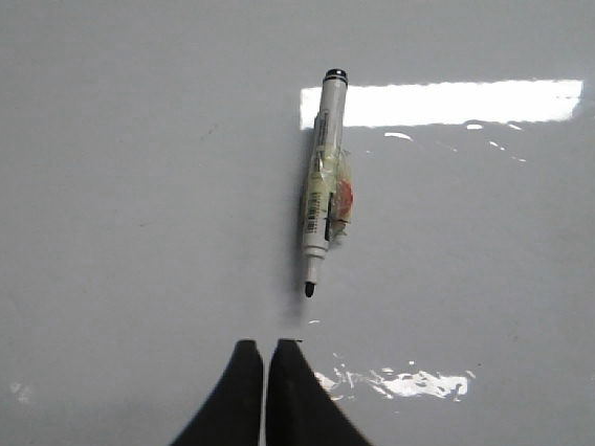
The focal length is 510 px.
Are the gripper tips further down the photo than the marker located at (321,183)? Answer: yes
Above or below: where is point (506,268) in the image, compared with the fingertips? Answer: above
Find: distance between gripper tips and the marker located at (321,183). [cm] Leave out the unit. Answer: 18.1
